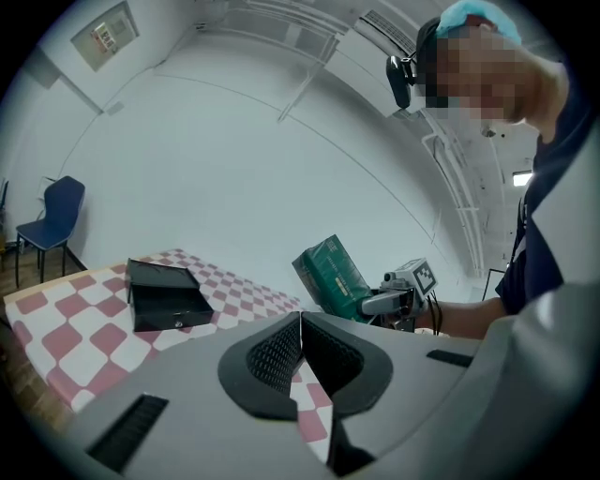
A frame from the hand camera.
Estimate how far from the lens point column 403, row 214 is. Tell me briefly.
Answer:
The estimated depth of point column 403, row 214 from the camera is 141.3 centimeters.
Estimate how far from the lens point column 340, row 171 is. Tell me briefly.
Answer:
The estimated depth of point column 340, row 171 from the camera is 114.3 centimeters.
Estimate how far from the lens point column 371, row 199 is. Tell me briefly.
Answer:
The estimated depth of point column 371, row 199 from the camera is 125.8 centimeters.
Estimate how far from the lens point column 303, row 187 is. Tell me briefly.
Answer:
The estimated depth of point column 303, row 187 from the camera is 106.0 centimeters.
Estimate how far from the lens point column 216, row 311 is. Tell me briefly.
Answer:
The estimated depth of point column 216, row 311 from the camera is 46.8 centimeters.
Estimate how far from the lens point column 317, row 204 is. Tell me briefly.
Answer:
The estimated depth of point column 317, row 204 from the camera is 110.0 centimeters.
